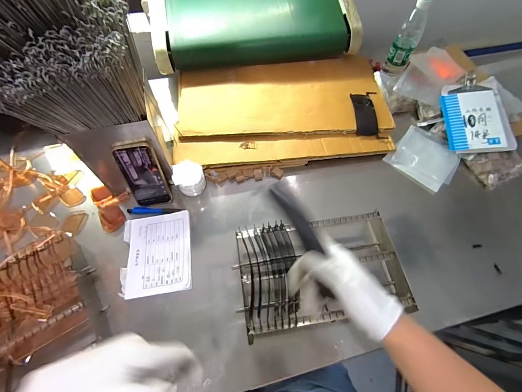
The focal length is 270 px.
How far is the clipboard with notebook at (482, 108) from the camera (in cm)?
72.3
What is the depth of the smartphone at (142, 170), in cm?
58.0
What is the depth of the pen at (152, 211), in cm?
62.9
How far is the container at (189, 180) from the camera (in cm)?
63.5
